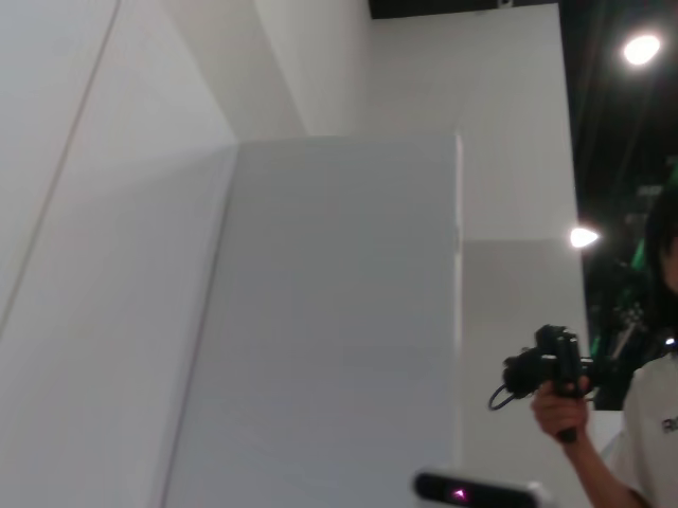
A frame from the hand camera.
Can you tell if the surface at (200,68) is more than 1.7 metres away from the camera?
no
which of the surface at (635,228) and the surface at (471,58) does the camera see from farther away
the surface at (635,228)
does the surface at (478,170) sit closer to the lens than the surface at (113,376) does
no
